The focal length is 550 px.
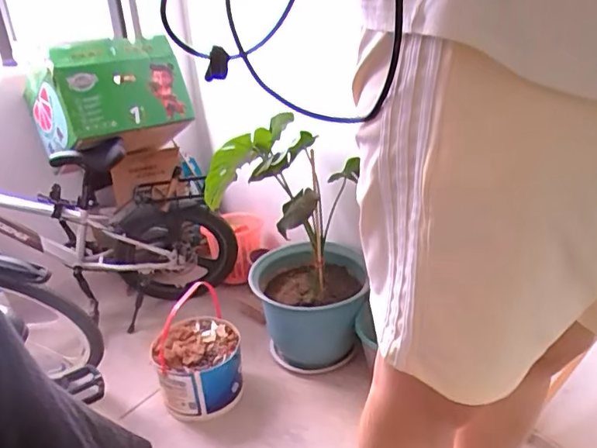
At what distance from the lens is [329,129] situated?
5.215 feet

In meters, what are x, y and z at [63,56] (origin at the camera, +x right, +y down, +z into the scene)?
(-0.829, -0.588, 1.922)

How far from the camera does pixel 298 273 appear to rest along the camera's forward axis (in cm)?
211.1

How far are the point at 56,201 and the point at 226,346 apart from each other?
0.891 meters

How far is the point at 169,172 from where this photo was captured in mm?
2356

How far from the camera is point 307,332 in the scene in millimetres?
2004

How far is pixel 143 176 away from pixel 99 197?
210mm

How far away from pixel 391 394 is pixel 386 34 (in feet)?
1.245

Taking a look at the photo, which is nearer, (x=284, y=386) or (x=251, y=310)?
(x=284, y=386)

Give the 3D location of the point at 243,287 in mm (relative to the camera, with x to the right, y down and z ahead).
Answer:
(-249, 288, 2487)

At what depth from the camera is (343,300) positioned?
73.48 inches

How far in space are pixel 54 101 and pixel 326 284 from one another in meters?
1.191

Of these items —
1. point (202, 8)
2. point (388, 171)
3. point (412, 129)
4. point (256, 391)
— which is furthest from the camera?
point (256, 391)

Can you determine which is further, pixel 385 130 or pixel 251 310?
pixel 251 310

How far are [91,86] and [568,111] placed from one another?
6.285 feet

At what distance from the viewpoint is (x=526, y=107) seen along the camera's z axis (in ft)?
1.011

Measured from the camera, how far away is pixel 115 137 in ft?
6.609

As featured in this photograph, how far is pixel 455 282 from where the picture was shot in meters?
0.404

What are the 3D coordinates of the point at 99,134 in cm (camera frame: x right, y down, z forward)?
(-71.3, -32.1, 195.6)

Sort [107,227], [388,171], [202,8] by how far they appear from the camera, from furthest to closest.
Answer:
[107,227], [202,8], [388,171]

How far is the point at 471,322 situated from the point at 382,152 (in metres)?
0.147

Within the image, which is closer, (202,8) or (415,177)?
(415,177)

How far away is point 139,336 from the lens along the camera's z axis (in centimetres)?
222.8
